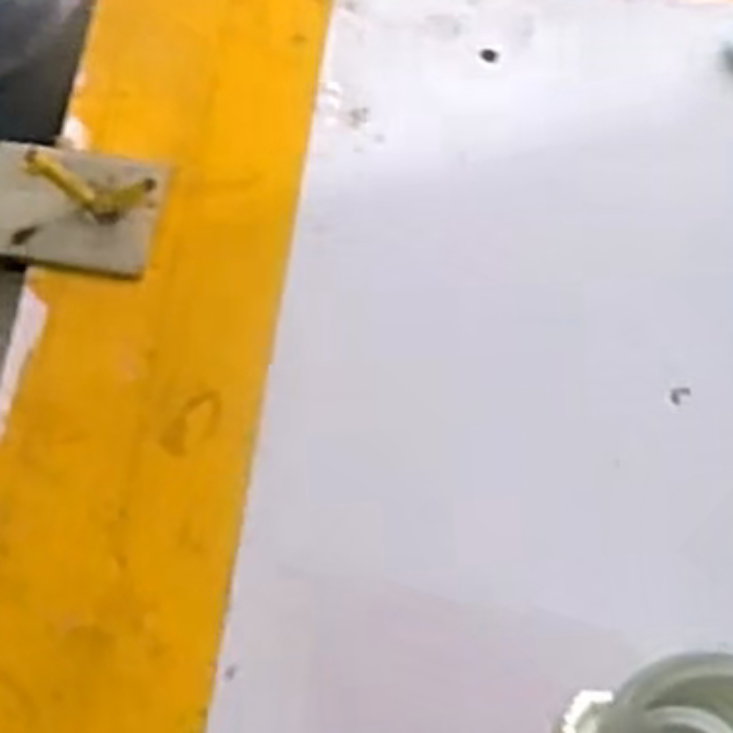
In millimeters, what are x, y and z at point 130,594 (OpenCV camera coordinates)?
(-93, 90, 553)

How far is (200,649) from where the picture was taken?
1.785ft

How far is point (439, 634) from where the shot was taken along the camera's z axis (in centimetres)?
54.7

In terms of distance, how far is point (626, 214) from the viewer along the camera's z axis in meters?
0.60

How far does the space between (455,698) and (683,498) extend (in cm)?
12.4

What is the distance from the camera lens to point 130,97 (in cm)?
62.8

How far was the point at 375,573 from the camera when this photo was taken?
21.96 inches

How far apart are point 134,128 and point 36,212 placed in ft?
0.20

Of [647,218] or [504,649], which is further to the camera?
[647,218]

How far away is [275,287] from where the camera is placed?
0.59 m

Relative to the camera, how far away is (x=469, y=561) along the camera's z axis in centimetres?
55.8

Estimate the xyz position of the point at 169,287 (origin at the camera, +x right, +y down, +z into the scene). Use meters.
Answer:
(-0.086, -0.036, 0.595)

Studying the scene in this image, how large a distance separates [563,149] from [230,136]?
0.507 ft

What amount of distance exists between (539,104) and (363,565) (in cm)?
22.9

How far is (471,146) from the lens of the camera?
2.014ft

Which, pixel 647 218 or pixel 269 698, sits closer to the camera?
pixel 269 698

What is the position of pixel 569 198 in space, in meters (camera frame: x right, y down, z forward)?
(0.093, -0.077, 0.605)

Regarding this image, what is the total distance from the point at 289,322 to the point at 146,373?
64 millimetres

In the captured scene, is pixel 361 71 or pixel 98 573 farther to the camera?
pixel 361 71

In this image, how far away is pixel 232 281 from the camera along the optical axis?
593mm

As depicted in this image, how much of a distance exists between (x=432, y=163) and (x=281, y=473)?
0.16 meters
